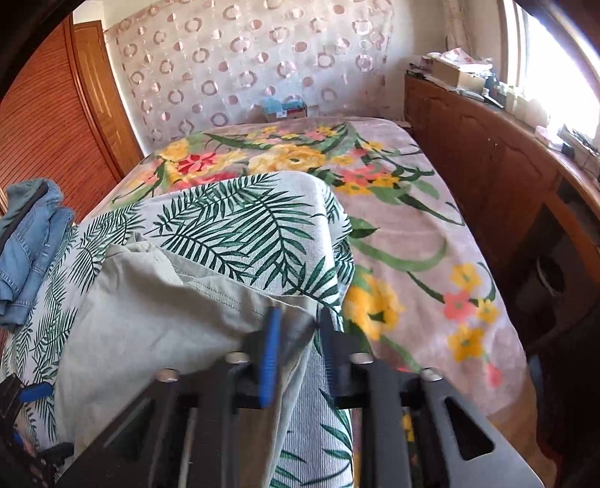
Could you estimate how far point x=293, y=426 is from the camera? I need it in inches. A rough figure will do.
Point x=293, y=426 sits about 4 in away.
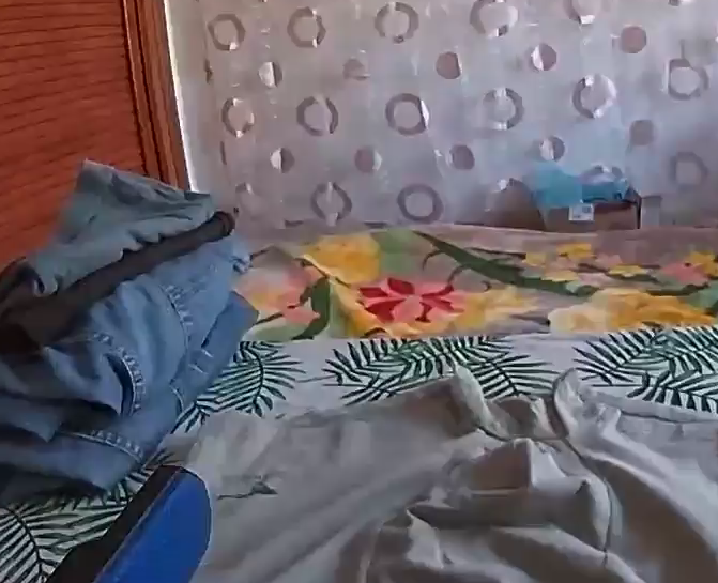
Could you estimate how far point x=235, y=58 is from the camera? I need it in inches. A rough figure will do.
Point x=235, y=58 sits about 92 in away.
